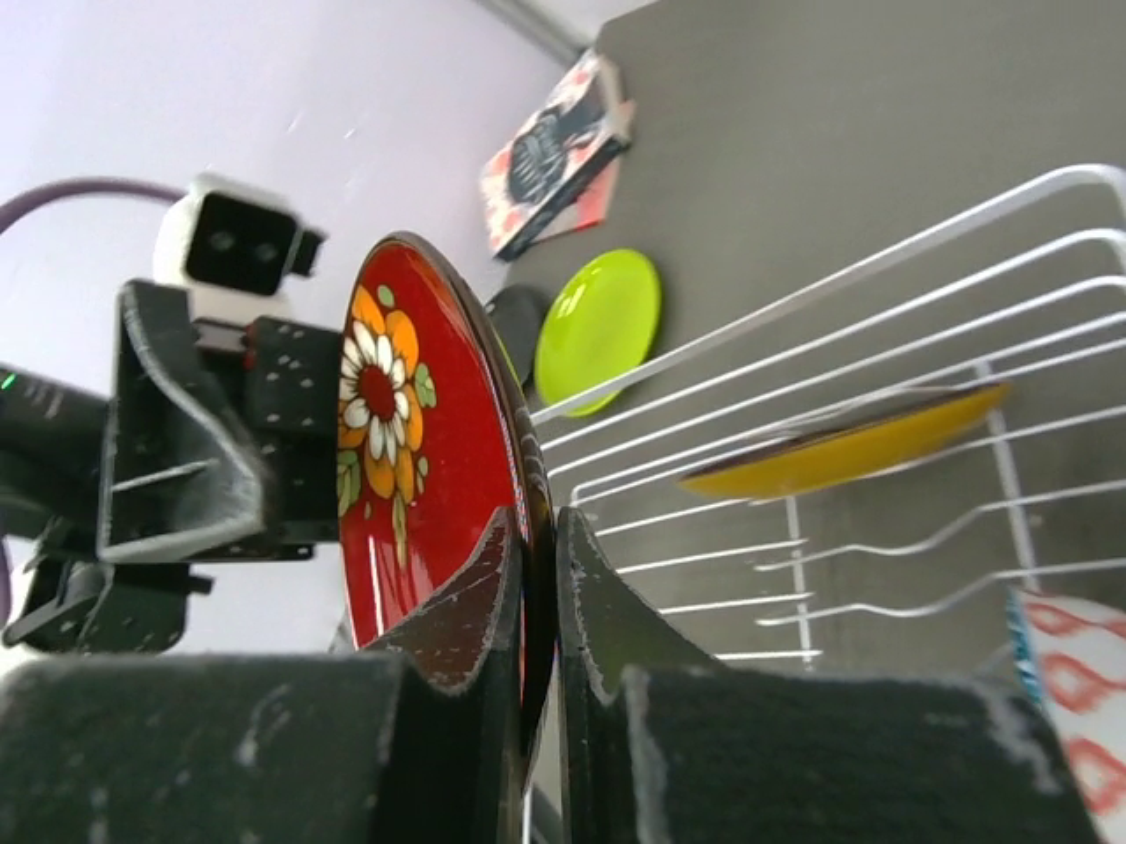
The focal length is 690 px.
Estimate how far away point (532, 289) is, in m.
0.717
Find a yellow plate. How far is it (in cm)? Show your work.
Location: (811, 461)
Edge pixels: (703, 493), (992, 409)
Span in pixels = √((992 − 703)² + (493 − 409)²) = 301 px
Real span ≈ 12.0 cm
Distance from the camera = focal length × real span / span in pixels = 690 × 12.0 / 301 = 27.5 cm
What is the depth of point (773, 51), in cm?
54.2
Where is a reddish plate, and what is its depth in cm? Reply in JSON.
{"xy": [424, 452], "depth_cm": 18.9}
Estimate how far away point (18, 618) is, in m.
0.334
